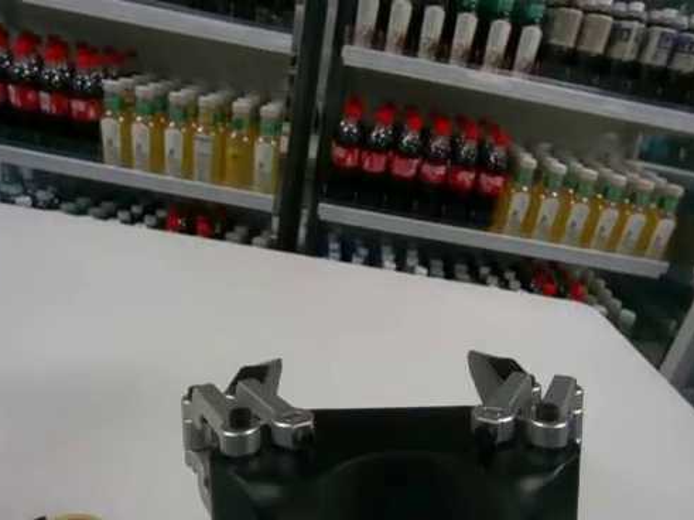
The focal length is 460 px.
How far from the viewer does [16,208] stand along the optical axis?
62.9 centimetres

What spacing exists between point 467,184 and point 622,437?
31.24 inches

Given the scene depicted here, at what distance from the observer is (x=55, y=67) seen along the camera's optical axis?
1079 millimetres

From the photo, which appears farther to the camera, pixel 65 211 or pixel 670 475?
pixel 65 211

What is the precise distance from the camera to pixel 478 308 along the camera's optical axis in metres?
0.58

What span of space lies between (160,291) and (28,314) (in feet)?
0.38

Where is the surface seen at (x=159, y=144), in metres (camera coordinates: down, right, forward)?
(-0.275, -0.448, 1.126)

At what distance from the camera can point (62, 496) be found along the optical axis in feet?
0.87

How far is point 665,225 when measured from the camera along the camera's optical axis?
3.595ft

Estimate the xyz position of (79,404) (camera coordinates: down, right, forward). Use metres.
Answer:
(0.102, -0.187, 0.331)

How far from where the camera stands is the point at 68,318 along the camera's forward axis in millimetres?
423

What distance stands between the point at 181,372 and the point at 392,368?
0.18 metres

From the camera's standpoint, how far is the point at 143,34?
4.244 ft

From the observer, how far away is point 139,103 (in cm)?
109.1

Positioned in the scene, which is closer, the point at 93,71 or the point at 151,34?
the point at 93,71

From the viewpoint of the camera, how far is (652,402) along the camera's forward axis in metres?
0.45

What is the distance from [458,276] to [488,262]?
0.16 metres

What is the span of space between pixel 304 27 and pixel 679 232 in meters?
1.00

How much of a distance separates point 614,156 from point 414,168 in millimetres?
699

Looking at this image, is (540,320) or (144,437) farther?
(540,320)

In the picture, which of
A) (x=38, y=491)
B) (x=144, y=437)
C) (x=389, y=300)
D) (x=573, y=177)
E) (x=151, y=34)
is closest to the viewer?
(x=38, y=491)

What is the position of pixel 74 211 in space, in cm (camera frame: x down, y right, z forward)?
(-12.8, -71.7, 124.4)

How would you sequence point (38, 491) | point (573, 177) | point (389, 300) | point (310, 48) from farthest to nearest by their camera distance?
point (573, 177), point (310, 48), point (389, 300), point (38, 491)
